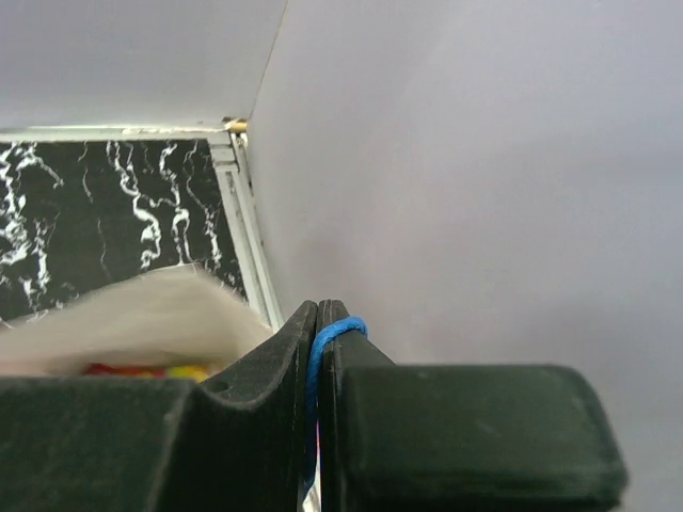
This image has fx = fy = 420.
Depth to the spot at (542, 351), please. Use cm. Tell me briefly. Roughly 21.7 cm from the viewpoint.
Which lies at the greater depth: the spot at (257, 141) or the spot at (570, 270)? Tell me briefly. The spot at (257, 141).
Guess how far the spot at (348, 115) is from the lens. Use cm. Tell me briefly. Close to 37.0 cm.
Tell me the distance from the camera to the spot at (483, 66). Use cm. Tell me briefly. 23.4 cm or so.
Please report the distance between the lens and the spot at (449, 356). Use cm. Tell me briefly. The depth is 28.0 cm.
